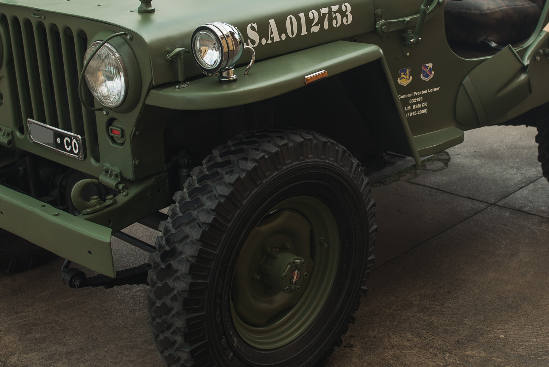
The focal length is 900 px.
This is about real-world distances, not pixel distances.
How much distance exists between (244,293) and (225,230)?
13.9 inches

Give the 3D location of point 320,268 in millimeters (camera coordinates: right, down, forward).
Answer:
(151, 274, 2964)

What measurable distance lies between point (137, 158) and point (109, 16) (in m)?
0.43

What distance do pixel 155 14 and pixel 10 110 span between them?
723 mm

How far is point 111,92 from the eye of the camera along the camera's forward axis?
102 inches

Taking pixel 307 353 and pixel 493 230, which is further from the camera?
pixel 493 230

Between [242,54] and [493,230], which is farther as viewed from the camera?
[493,230]

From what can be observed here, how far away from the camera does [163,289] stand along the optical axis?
8.29ft

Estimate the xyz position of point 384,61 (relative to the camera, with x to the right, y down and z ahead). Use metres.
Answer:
(0.36, -0.40, 2.92)

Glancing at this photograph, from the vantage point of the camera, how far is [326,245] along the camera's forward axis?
2.95m

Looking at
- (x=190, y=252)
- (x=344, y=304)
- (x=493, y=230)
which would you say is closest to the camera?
(x=190, y=252)

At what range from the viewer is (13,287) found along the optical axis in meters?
3.58

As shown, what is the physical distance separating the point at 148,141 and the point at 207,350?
64 centimetres

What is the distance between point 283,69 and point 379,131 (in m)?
0.64

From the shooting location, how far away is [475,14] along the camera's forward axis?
3.72m

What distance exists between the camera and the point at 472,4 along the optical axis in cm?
375

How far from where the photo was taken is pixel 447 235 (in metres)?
3.97

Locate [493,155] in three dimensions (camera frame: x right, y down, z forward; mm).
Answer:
(1196, -155, 4913)

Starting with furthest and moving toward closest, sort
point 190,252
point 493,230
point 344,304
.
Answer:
point 493,230 → point 344,304 → point 190,252

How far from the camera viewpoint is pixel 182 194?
2.58 meters

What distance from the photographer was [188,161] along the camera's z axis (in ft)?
9.74

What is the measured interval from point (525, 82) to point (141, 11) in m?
1.65

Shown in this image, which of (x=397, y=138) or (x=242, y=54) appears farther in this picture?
(x=397, y=138)
